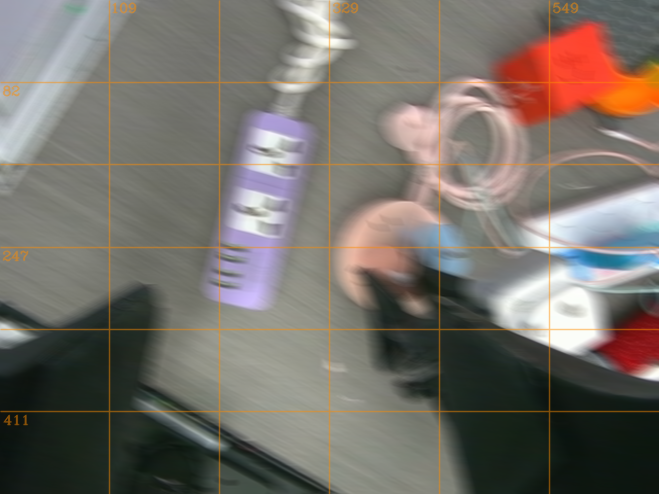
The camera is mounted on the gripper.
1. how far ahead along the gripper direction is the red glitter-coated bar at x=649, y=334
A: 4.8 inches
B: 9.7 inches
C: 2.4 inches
A
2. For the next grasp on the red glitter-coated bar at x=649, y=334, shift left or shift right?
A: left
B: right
B
